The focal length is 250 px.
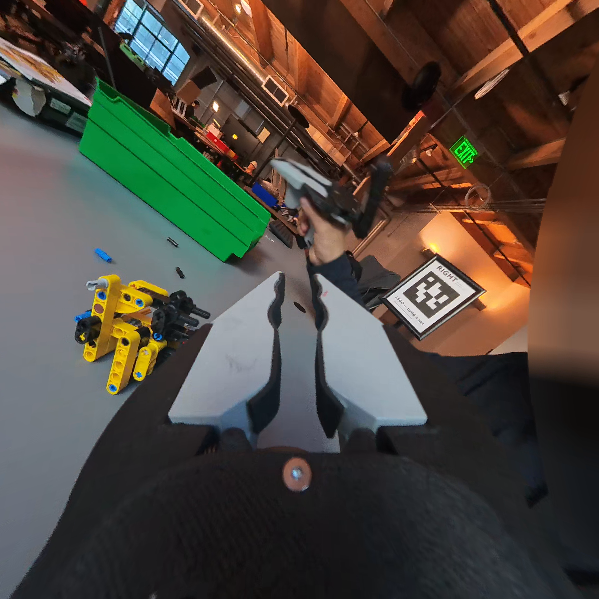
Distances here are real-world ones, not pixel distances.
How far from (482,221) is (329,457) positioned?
6213 mm

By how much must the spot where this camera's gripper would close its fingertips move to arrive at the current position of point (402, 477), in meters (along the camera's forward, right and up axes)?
(-0.103, 0.021, -0.050)

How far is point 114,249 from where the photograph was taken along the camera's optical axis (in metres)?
0.26

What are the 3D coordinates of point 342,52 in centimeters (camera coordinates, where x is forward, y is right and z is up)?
(316.3, 53.6, 310.4)

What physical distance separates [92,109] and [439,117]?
4212mm

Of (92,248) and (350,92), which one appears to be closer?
(92,248)

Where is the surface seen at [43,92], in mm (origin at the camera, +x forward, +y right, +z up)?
(340, -347, 280)

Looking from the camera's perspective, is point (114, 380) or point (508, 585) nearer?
point (508, 585)

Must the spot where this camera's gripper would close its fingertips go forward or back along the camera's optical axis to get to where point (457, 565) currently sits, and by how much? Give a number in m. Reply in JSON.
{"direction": "back", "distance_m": 0.113}

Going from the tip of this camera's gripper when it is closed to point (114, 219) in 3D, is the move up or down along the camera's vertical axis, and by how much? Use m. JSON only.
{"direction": "up", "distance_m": 0.080}

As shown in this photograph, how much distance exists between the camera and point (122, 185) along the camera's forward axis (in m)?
0.39

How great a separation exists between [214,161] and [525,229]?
17.508 feet

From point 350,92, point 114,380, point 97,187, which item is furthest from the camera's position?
point 350,92

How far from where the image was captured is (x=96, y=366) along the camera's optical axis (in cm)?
15.4

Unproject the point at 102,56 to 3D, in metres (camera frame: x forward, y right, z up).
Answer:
(2.396, -1.881, 2.318)

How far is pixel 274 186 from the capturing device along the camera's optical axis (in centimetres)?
289.9

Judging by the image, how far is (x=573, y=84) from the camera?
2.32 meters

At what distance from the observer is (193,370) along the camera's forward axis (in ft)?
0.25

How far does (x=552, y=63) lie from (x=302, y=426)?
3874 millimetres

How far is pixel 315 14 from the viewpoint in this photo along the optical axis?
3.03 meters

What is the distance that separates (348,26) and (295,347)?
14.379 feet

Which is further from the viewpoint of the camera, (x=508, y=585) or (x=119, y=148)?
(x=119, y=148)

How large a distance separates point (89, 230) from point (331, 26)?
14.290ft

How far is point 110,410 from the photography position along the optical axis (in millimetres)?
141

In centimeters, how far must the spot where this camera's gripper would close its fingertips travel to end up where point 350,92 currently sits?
421.7

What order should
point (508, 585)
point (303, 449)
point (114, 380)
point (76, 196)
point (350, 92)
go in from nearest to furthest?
point (508, 585)
point (114, 380)
point (303, 449)
point (76, 196)
point (350, 92)

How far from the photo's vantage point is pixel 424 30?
3011mm
